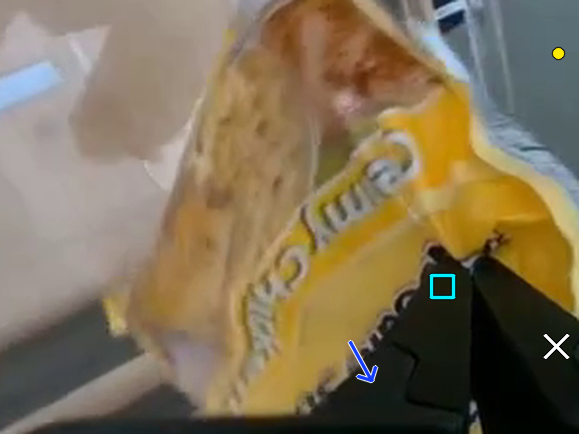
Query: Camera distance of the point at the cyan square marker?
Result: Seen from the camera, the point at the cyan square marker lies at a depth of 9 centimetres.
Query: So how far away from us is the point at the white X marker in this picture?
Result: The z-distance from the camera to the point at the white X marker is 7 centimetres.
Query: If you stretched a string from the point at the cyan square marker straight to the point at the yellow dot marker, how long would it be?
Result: Straight-line distance, the point at the cyan square marker to the point at the yellow dot marker: 141 centimetres.
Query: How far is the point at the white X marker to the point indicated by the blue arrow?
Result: As the crow flies, the point at the white X marker to the point indicated by the blue arrow is 2 centimetres.
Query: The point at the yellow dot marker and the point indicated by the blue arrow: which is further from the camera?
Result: Between the point indicated by the blue arrow and the point at the yellow dot marker, the one that lies farther from the camera is the point at the yellow dot marker.
